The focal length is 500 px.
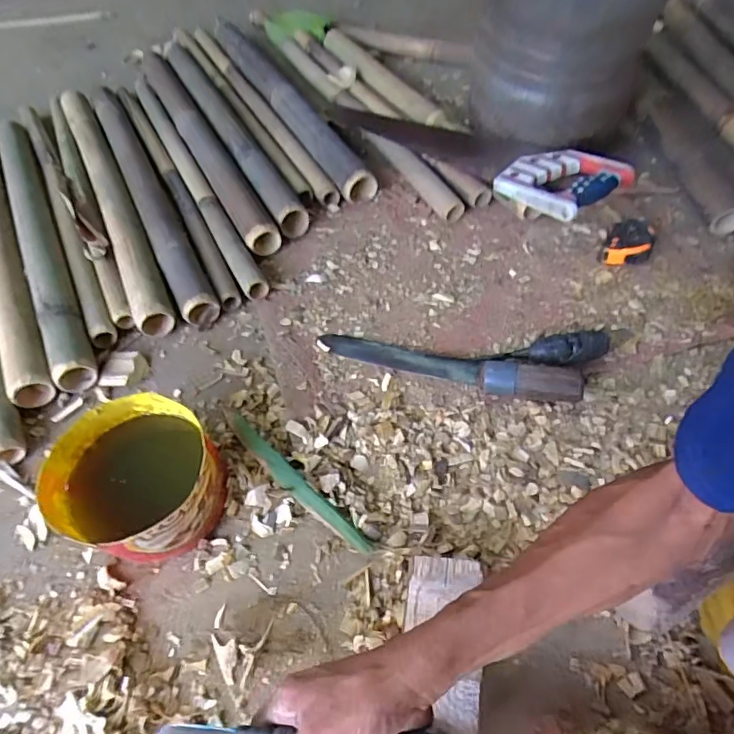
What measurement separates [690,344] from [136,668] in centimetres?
68.9

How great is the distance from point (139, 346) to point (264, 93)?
626 millimetres

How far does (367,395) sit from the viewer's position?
0.602m

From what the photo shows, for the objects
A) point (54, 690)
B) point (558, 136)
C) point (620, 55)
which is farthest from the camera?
point (558, 136)

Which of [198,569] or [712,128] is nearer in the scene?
[198,569]

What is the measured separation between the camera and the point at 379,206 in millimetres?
773

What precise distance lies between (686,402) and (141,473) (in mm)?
623

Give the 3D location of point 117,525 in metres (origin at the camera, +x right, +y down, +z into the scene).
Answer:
(-0.267, 0.170, 0.537)

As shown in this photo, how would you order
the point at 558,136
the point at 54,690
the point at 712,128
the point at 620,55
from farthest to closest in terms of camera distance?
the point at 712,128 > the point at 558,136 > the point at 620,55 > the point at 54,690

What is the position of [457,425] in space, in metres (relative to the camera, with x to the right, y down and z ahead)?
(0.103, 0.067, 0.573)

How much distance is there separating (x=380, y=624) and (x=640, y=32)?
29.42 inches

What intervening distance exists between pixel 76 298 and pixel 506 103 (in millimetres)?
647

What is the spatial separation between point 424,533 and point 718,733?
0.284 meters

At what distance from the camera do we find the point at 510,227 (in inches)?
28.28

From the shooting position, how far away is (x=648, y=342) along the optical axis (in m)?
0.609

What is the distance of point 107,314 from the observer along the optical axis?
0.663 metres

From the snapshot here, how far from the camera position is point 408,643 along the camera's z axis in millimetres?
297

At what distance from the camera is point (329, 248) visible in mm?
738

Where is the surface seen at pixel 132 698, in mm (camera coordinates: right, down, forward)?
(-207, 293, 444)

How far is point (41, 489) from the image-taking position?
478 mm

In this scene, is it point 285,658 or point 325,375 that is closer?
point 285,658

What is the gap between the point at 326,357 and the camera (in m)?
0.634

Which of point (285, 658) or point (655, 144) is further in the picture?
point (655, 144)
